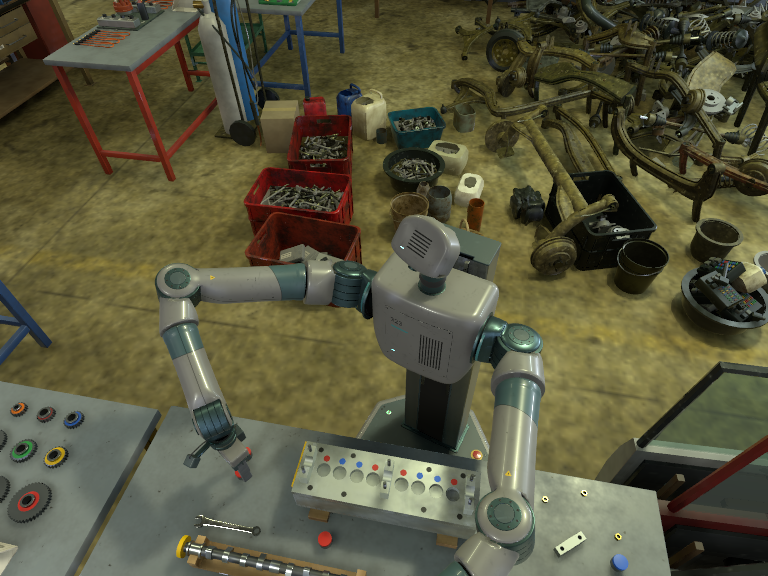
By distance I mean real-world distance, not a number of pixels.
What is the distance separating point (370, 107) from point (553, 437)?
9.287ft

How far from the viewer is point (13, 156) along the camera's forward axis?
4.022 metres

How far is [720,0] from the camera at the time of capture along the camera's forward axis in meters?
5.638

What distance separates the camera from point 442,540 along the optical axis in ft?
3.876

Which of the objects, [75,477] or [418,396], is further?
[418,396]

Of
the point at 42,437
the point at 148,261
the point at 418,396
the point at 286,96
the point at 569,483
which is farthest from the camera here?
the point at 286,96

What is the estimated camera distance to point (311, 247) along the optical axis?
313.6cm

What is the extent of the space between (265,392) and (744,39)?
4.643 m

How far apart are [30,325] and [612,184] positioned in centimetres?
354.0

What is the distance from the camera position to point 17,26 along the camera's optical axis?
4046mm

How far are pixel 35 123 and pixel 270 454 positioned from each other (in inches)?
179.06

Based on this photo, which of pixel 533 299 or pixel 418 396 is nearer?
pixel 418 396

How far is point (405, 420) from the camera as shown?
2.043 m

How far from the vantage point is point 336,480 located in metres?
1.188

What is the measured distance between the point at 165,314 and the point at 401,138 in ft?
10.183

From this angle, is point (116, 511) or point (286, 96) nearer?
point (116, 511)

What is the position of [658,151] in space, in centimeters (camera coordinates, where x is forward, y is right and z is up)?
(382.3, 212.9, 105.9)

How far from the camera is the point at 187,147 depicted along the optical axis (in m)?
4.087

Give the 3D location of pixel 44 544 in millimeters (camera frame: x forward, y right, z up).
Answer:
(1204, -829, -626)

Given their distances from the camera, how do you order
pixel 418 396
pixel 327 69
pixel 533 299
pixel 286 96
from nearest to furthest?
pixel 418 396 → pixel 533 299 → pixel 286 96 → pixel 327 69

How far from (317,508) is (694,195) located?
10.575 feet

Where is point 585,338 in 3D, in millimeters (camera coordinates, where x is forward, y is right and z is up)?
(2703, 1105, -277)

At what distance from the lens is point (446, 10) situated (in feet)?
20.461
